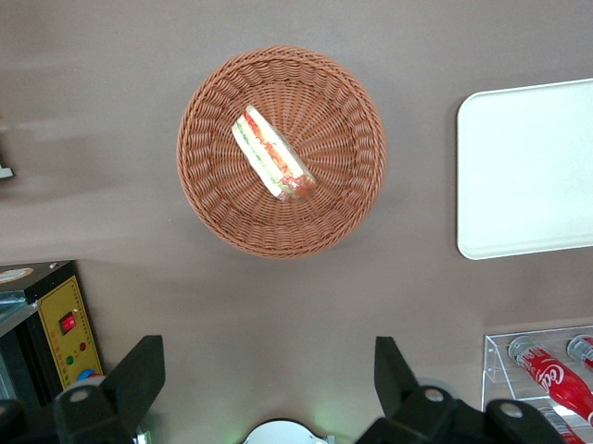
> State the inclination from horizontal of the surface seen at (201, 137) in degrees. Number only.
60
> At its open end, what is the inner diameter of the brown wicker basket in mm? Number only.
273
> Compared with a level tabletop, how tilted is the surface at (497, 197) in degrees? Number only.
0
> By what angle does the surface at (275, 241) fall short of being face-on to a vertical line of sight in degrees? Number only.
53
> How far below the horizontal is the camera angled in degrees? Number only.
75
